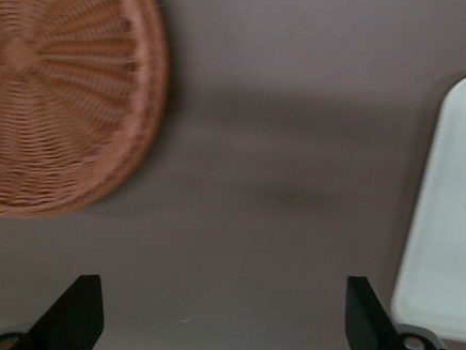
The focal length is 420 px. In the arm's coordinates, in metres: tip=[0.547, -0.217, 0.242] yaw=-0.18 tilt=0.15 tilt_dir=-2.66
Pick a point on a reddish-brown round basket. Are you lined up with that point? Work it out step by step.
Reddish-brown round basket: pixel (40, 57)
Where the gripper would land: (274, 139)
Offset right in the image: about -0.216 m
Offset up in the image: about 0.080 m
Image right, in the arm's axes = (cos(yaw), sin(yaw)) = (cos(-0.18), sin(-0.18)) = (0.984, -0.179)
Image up, in the arm's axes = (-sin(yaw), cos(yaw)) = (0.179, 0.984)
Move = offset right * image right + offset up * image up = -0.216 * (0.984, -0.179) + 0.080 * (0.179, 0.984) = (-0.198, 0.117) m
Target = tip + move = (0.547, -0.217) + (-0.198, 0.117) = (0.349, -0.100) m
Distance to move = sqrt((-0.198)^2 + 0.117^2) = 0.230 m
Lined up (within 0.02 m)? 0.230 >= 0.02, so no
